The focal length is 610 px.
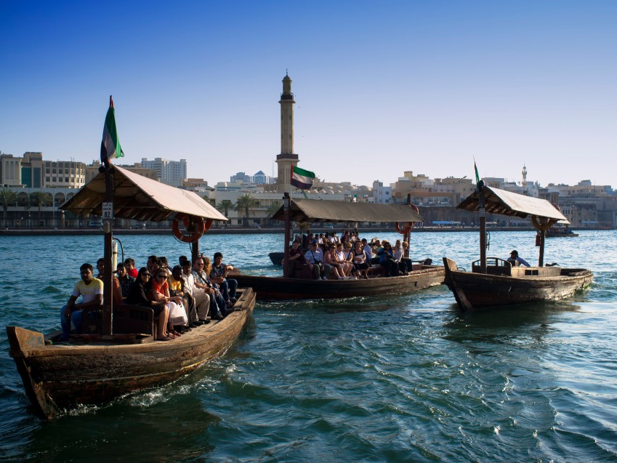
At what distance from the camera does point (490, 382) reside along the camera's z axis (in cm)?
1059

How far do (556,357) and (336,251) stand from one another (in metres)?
8.82

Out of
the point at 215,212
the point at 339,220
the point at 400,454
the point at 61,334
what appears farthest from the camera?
the point at 339,220

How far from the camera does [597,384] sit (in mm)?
10736

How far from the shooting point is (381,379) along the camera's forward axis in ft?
35.4

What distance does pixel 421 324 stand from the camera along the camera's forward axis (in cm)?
1600

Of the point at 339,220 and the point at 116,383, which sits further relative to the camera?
the point at 339,220

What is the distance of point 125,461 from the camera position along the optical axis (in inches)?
286

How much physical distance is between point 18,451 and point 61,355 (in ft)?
4.13

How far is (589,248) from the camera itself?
6796cm

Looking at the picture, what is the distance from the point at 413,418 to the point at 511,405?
170 centimetres

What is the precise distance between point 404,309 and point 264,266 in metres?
18.9

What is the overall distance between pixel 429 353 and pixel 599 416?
13.2ft

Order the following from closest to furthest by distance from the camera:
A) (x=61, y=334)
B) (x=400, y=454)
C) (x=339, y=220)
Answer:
(x=400, y=454), (x=61, y=334), (x=339, y=220)

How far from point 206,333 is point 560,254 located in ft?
172

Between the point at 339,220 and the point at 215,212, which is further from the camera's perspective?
the point at 339,220

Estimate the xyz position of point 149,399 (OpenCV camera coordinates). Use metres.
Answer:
(-2.37, 2.50, 9.03)

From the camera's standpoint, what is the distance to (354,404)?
9447mm

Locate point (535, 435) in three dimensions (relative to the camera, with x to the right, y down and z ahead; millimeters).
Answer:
(3101, 2785, 8376)

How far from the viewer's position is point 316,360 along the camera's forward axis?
12.0 meters

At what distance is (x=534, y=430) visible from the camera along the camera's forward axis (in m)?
8.53

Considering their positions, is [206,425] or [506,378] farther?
[506,378]

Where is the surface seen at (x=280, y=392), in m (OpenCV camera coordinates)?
(-0.46, 2.63, 9.96)
